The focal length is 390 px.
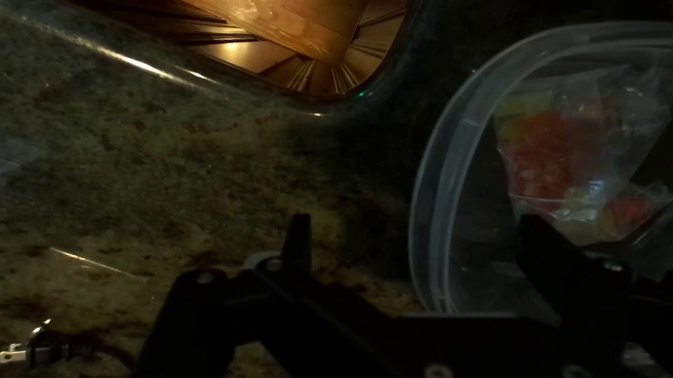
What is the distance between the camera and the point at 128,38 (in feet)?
0.713

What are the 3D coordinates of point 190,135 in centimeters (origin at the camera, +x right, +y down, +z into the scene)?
(-9.0, -3.3, 23.3)

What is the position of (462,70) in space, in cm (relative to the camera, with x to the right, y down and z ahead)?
(7.2, -7.0, 22.5)

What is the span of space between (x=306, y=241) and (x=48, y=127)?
0.629 ft

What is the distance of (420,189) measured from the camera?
0.165 metres

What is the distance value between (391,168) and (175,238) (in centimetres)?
15.0

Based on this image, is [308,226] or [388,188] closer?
[308,226]

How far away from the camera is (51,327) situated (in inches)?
11.08

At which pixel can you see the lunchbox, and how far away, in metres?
(436, 181), 0.160 metres

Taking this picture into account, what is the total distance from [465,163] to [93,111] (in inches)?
8.26

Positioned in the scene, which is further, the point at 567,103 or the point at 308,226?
the point at 567,103

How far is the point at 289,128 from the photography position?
0.234 metres

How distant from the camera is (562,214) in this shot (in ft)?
0.717

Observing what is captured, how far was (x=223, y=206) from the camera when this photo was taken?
25.1 centimetres

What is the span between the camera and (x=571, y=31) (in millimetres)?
142

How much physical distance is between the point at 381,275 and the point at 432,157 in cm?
13.9

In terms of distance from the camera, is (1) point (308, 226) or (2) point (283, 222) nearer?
(1) point (308, 226)

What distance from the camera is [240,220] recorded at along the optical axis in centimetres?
25.6
